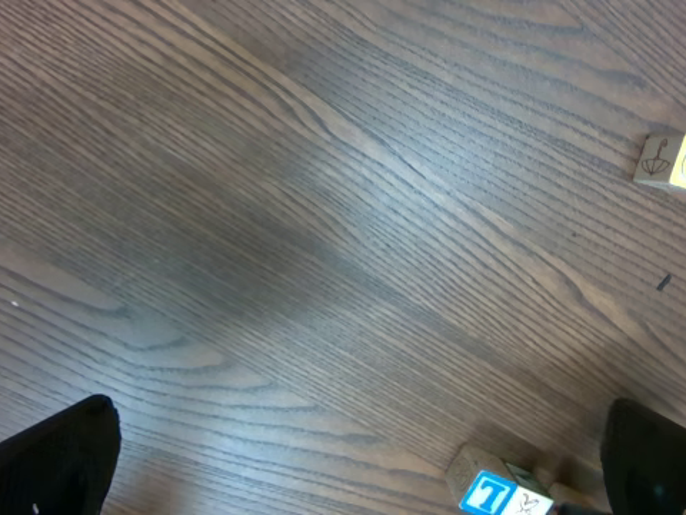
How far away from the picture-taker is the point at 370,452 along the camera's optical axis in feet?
1.026

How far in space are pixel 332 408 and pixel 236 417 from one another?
61 mm

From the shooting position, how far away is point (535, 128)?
281mm

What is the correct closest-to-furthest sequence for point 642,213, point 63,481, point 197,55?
point 63,481, point 197,55, point 642,213

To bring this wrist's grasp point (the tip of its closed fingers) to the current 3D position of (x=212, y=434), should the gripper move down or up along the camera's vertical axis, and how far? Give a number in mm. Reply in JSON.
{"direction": "down", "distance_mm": 79}

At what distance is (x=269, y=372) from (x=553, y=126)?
0.234 metres

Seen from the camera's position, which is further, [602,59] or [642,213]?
[642,213]

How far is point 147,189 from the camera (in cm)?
26.5

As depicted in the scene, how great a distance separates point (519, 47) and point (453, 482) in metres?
0.281

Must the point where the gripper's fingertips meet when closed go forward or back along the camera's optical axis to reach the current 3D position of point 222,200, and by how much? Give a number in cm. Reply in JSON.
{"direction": "forward", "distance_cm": 17.5}

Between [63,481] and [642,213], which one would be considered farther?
[642,213]

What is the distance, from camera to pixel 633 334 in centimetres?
31.5

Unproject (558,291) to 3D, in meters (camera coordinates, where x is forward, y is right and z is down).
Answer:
(0.303, 0.143, 0.022)

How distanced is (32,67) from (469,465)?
1.147 feet

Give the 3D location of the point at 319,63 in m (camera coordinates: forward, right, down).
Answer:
(0.261, -0.013, -0.109)

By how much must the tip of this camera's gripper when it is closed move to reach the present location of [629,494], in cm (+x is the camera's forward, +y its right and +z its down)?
(-1.5, 4.9, 0.8)

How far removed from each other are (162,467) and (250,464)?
0.184 ft

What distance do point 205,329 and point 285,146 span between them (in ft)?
0.393

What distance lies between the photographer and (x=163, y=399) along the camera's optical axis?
0.291m

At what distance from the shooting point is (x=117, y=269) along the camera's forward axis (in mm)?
272

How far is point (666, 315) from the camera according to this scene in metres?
0.315

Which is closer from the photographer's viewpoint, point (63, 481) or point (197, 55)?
point (63, 481)

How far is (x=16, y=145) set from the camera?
0.837 ft

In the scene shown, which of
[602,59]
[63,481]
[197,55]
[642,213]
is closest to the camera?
[63,481]

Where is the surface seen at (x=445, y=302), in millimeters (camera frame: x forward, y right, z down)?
(296, 66, 29)

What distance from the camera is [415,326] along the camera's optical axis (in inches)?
11.71

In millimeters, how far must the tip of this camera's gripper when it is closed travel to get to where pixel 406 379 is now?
218
